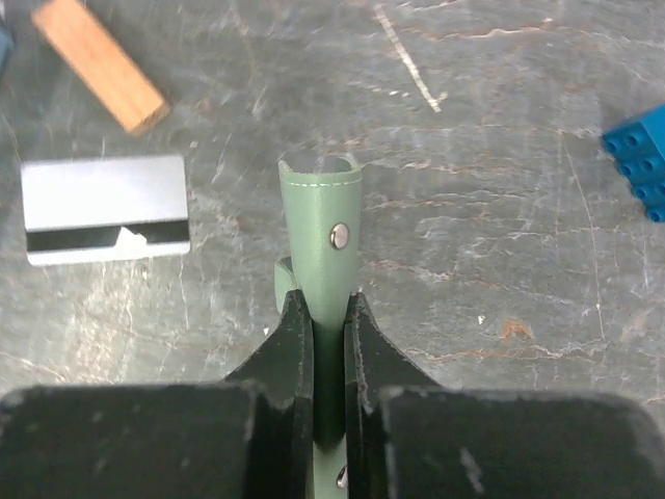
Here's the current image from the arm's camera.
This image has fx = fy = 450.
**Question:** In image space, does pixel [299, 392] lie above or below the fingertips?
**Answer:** Below.

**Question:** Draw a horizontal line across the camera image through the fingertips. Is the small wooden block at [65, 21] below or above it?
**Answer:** Above.

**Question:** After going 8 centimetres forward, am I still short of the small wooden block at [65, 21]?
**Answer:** Yes.

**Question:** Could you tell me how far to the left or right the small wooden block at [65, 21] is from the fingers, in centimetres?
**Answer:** 13.5 centimetres left.

